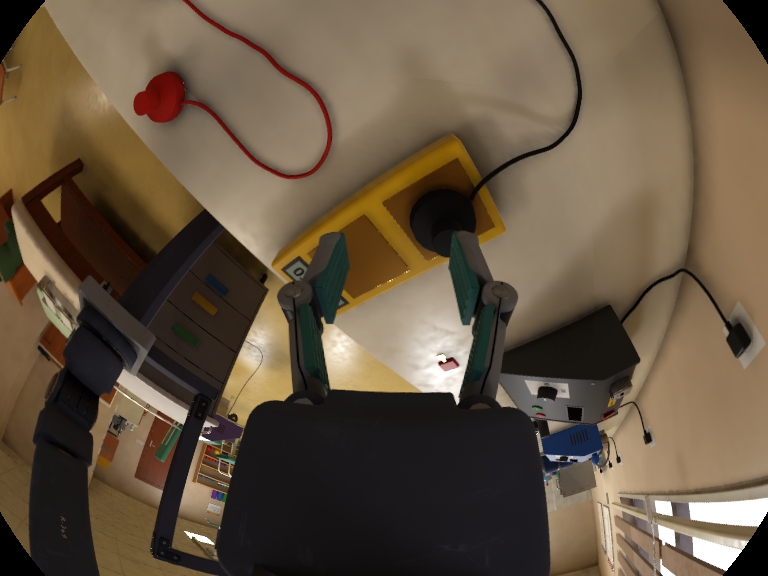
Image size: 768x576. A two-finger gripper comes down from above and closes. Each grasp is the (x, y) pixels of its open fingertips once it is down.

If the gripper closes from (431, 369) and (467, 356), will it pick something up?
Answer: Yes

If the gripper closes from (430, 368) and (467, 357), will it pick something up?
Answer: Yes

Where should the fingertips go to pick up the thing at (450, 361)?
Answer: [[432, 365], [460, 355]]

